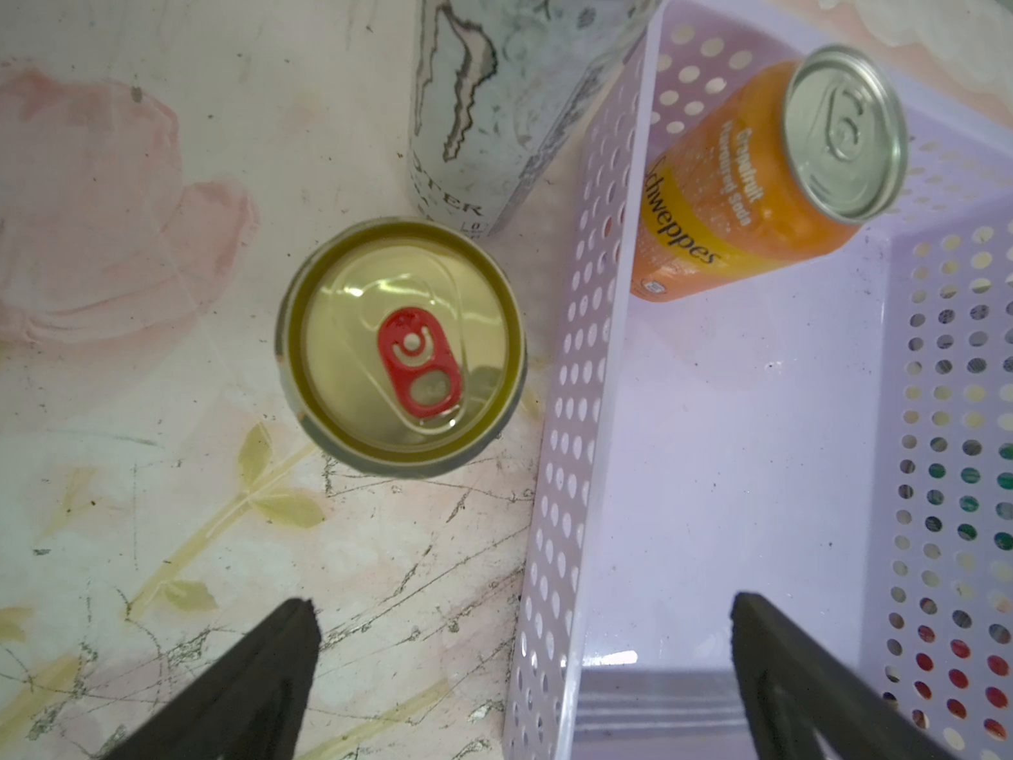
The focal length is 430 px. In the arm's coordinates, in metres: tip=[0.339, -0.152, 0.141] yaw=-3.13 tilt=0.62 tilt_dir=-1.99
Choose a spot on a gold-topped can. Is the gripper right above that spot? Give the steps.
Gold-topped can: at (399, 347)
Going straight down, the gripper lands at: (450, 508)
Gap right in the image ~ -0.027 m
Gap up in the image ~ 0.057 m
Image right, in the arm's axes = (cos(yaw), sin(yaw)) = (cos(-3.13), sin(-3.13)) = (-1.000, -0.012)
Image up, in the arm's axes = (-sin(yaw), cos(yaw)) = (0.012, -1.000)
Move = gap right * image right + gap up * image up = -0.027 * (-1.000, -0.012) + 0.057 * (0.012, -1.000) = (0.028, -0.057) m
Goal = tip + move = (0.339, -0.152) + (0.028, -0.057) = (0.367, -0.209) m
Distance to move = sqrt(0.028**2 + (-0.057)**2) = 0.064 m
Lined up (within 0.02 m)? 0.064 >= 0.02, so no
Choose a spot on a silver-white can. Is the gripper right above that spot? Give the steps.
Silver-white can: at (515, 62)
Going straight down, the gripper lands at: (450, 508)
Gap right in the image ~ -0.004 m
Gap up in the image ~ 0.118 m
Image right, in the arm's axes = (cos(yaw), sin(yaw)) = (cos(-3.13), sin(-3.13)) = (-1.000, -0.012)
Image up, in the arm's axes = (-sin(yaw), cos(yaw)) = (0.012, -1.000)
Move = gap right * image right + gap up * image up = -0.004 * (-1.000, -0.012) + 0.118 * (0.012, -1.000) = (0.005, -0.118) m
Goal = tip + move = (0.339, -0.152) + (0.005, -0.118) = (0.344, -0.270) m
Distance to move = sqrt(0.005**2 + (-0.118)**2) = 0.118 m
Lined up (within 0.02 m)? 0.118 >= 0.02, so no
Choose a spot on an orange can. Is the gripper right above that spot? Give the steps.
Orange can: at (773, 181)
Going straight down, the gripper lands at: (450, 508)
Gap right in the image ~ 0.087 m
Gap up in the image ~ 0.112 m
Image right, in the arm's axes = (cos(yaw), sin(yaw)) = (cos(-3.13), sin(-3.13)) = (-1.000, -0.012)
Image up, in the arm's axes = (-sin(yaw), cos(yaw)) = (0.012, -1.000)
Move = gap right * image right + gap up * image up = 0.087 * (-1.000, -0.012) + 0.112 * (0.012, -1.000) = (-0.086, -0.113) m
Goal = tip + move = (0.339, -0.152) + (-0.086, -0.113) = (0.253, -0.265) m
Distance to move = sqrt((-0.086)**2 + (-0.113)**2) = 0.142 m
Lined up (within 0.02 m)? 0.142 >= 0.02, so no
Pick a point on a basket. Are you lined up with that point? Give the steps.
Basket: at (799, 430)
Going straight down, the gripper lands at: (450, 508)
Gap right in the image ~ 0.219 m
Gap up in the image ~ 0.034 m
Image right, in the arm's axes = (cos(yaw), sin(yaw)) = (cos(-3.13), sin(-3.13)) = (-1.000, -0.012)
Image up, in the arm's axes = (-sin(yaw), cos(yaw)) = (0.012, -1.000)
Move = gap right * image right + gap up * image up = 0.219 * (-1.000, -0.012) + 0.034 * (0.012, -1.000) = (-0.219, -0.037) m
Goal = tip + move = (0.339, -0.152) + (-0.219, -0.037) = (0.120, -0.189) m
Distance to move = sqrt((-0.219)**2 + (-0.037)**2) = 0.222 m
Lined up (within 0.02 m)? 0.222 >= 0.02, so no
